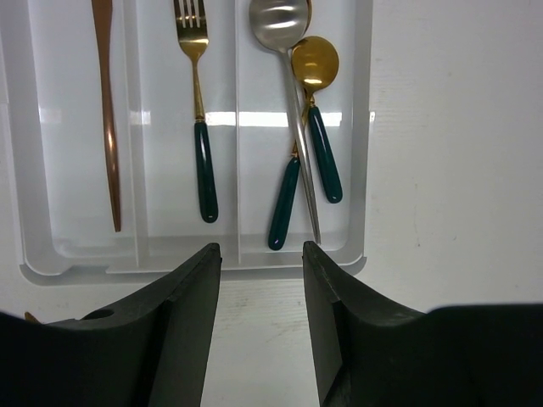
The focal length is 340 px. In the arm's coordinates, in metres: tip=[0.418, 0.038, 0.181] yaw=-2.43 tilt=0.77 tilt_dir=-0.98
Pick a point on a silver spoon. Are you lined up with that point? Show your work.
Silver spoon: at (277, 20)
Going straight down, the gripper lands at: (249, 210)
Error right in the image: about 0.025 m
Error up in the image: about 0.150 m
Image right, in the arm's axes = (cos(yaw), sin(yaw)) = (cos(-2.43), sin(-2.43)) = (-0.757, -0.653)
Image up, in the arm's axes = (-sin(yaw), cos(yaw)) = (0.653, -0.757)
Move = error right * image right + error up * image up = 0.025 * (-0.757, -0.653) + 0.150 * (0.653, -0.757) = (0.079, -0.130) m
Goal = tip + move = (0.418, 0.038) + (0.079, -0.130) = (0.497, -0.092) m
Distance to move = sqrt(0.079^2 + (-0.130)^2) = 0.152 m
Lined up (within 0.02 m)? 0.152 >= 0.02, so no
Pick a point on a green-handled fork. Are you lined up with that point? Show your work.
Green-handled fork: at (191, 23)
Going straight down, the gripper lands at: (249, 210)
Error right in the image: about -0.043 m
Error up in the image: about 0.151 m
Image right, in the arm's axes = (cos(yaw), sin(yaw)) = (cos(-2.43), sin(-2.43)) = (-0.757, -0.653)
Image up, in the arm's axes = (-sin(yaw), cos(yaw)) = (0.653, -0.757)
Move = error right * image right + error up * image up = -0.043 * (-0.757, -0.653) + 0.151 * (0.653, -0.757) = (0.131, -0.086) m
Goal = tip + move = (0.418, 0.038) + (0.131, -0.086) = (0.549, -0.048) m
Distance to move = sqrt(0.131^2 + (-0.086)^2) = 0.157 m
Lined up (within 0.02 m)? 0.157 >= 0.02, so no
